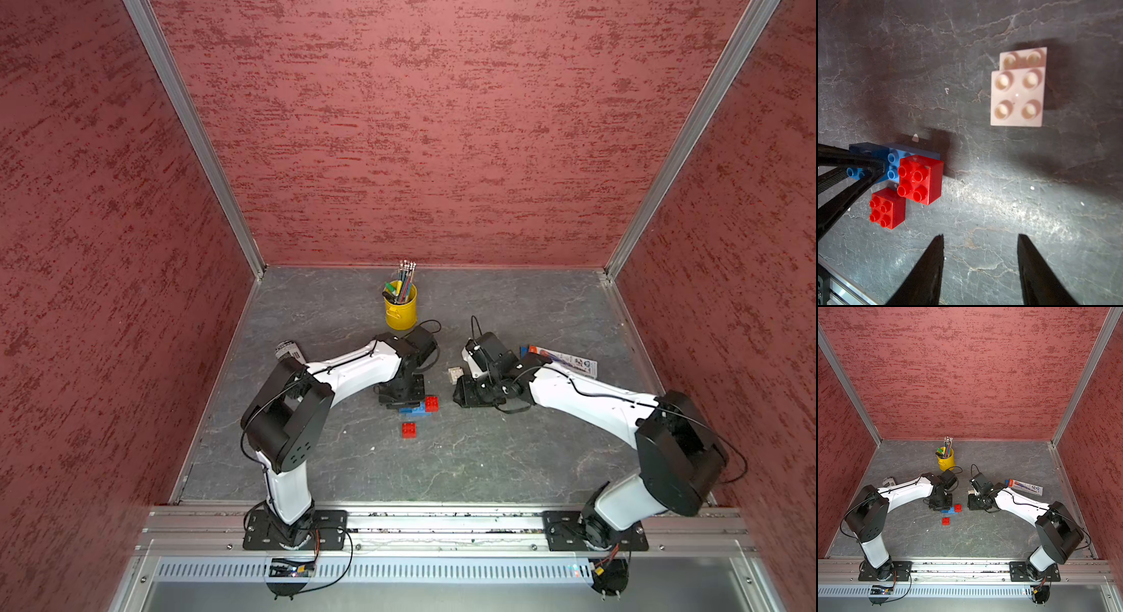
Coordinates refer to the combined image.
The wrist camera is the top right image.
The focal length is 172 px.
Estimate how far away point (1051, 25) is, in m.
0.125
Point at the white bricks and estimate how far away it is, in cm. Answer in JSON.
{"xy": [1018, 95], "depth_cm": 10.3}
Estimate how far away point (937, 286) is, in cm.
8.3
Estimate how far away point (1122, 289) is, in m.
0.133
